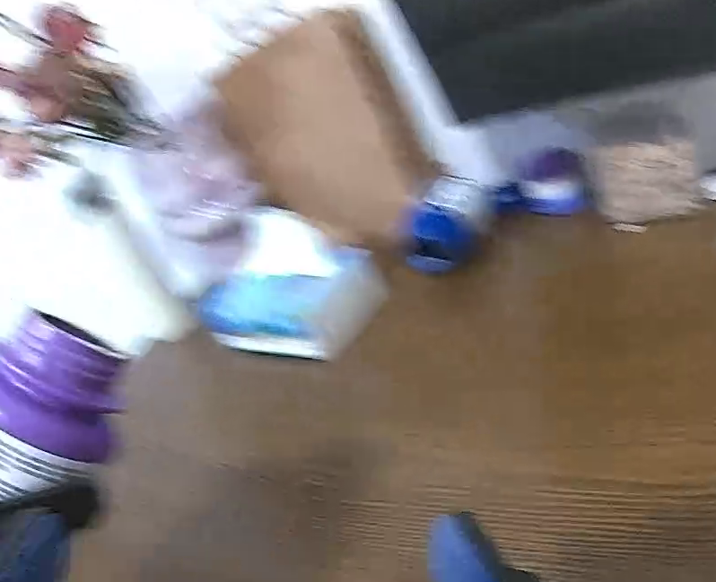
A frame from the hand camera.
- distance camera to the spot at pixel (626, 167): 0.412 m.
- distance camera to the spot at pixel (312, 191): 0.603 m.
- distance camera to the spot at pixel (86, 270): 1.039 m.
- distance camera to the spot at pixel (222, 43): 0.594 m.
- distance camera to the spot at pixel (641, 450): 0.252 m.
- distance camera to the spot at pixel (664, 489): 0.226 m.
